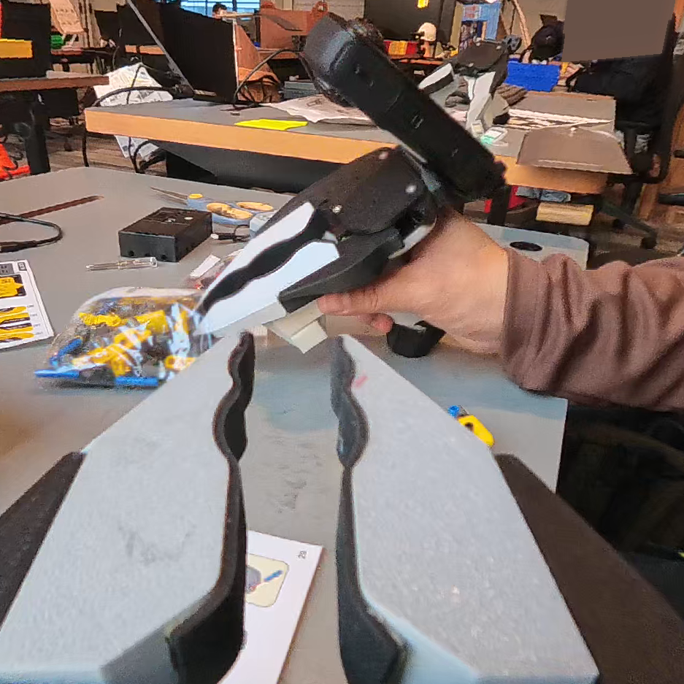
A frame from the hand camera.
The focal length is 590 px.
For this image, determine the depth of the spot at (x=364, y=305).

35.5 cm

Give me the direct distance from the spot at (x=493, y=517) to the spot at (x=385, y=60).

24.9 cm

Find which of the grey table at (x=64, y=414) and the small white card at (x=277, y=604) lies farther from the camera.

the grey table

Give me the depth of the spot at (x=209, y=337).

35.5 cm

